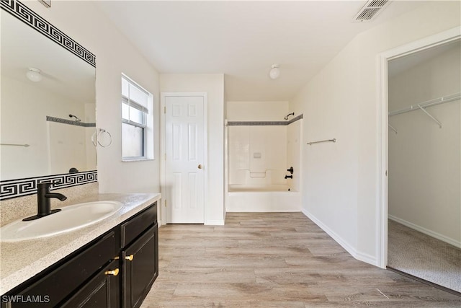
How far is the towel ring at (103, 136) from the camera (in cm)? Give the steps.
Edge pixels: (91, 138), (112, 138)
True size: about 17.1 cm
Apparent size = 112 - 91 = 21 px
Focal length: about 180 px
Distance = focal length * true size / apparent size = 180 * 17.1 / 21 = 146.6 cm
